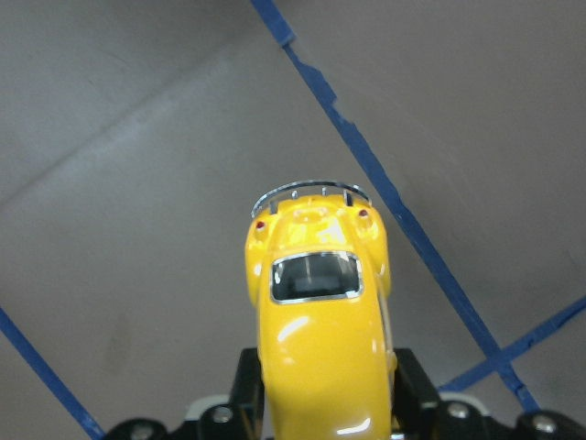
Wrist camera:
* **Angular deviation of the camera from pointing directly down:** 9 deg
